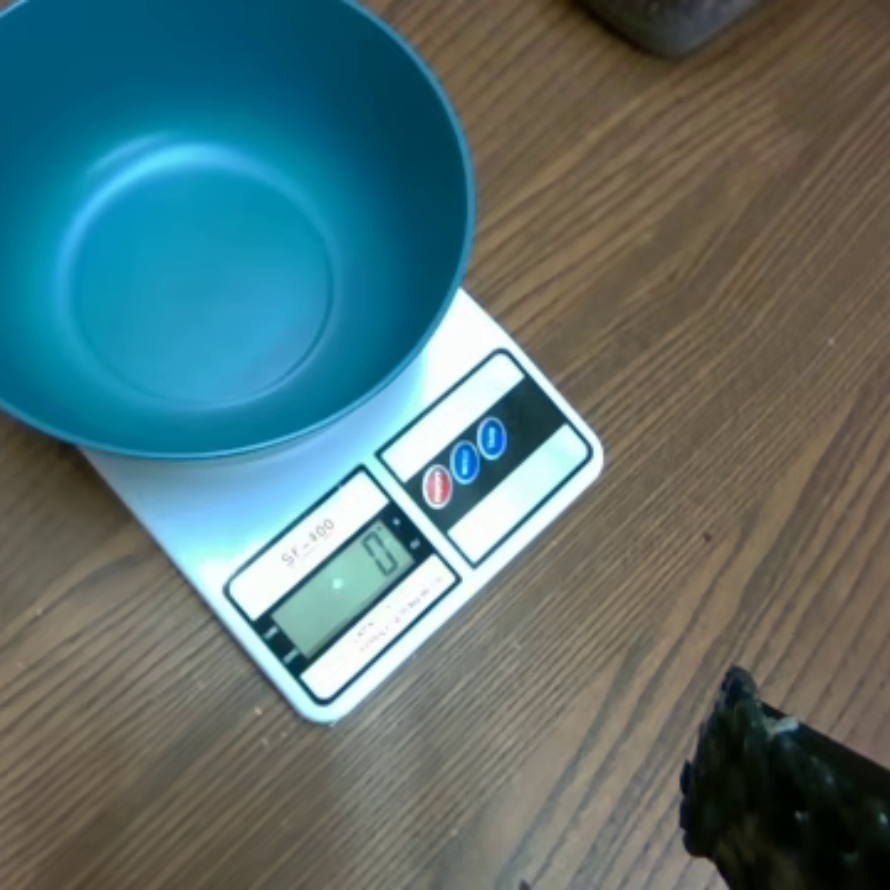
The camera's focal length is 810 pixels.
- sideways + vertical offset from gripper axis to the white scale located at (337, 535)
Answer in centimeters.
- Right: 0.4 cm, then down: 8.3 cm
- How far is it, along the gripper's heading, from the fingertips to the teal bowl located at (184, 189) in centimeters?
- 25.4 cm
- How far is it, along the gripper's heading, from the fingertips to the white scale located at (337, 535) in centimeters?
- 17.5 cm
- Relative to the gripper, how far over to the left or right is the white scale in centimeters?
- Right: 0.4 cm
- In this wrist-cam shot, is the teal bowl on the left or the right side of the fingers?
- Left
